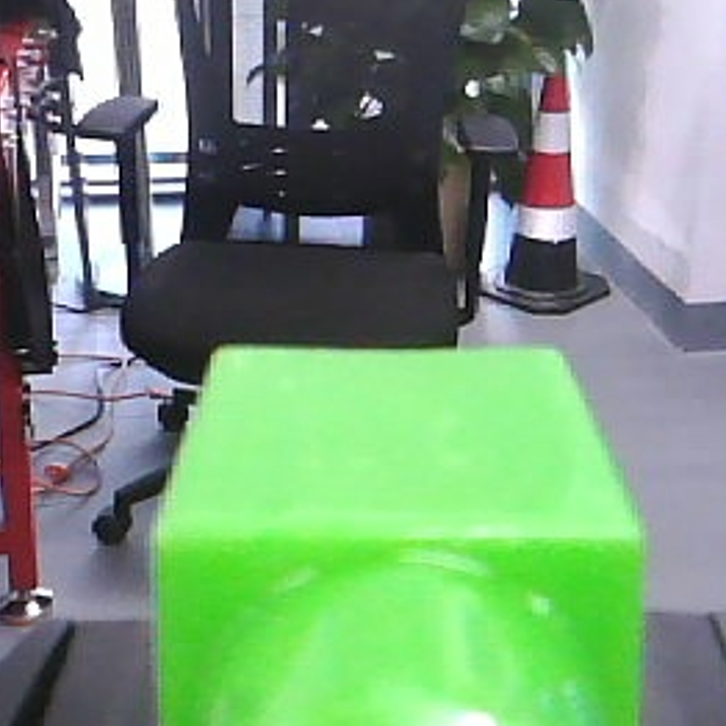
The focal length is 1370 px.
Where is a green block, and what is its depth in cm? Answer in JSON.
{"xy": [403, 550], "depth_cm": 8.9}
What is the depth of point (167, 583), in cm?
9.3
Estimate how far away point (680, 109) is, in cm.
269.7
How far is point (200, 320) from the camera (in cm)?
192.0
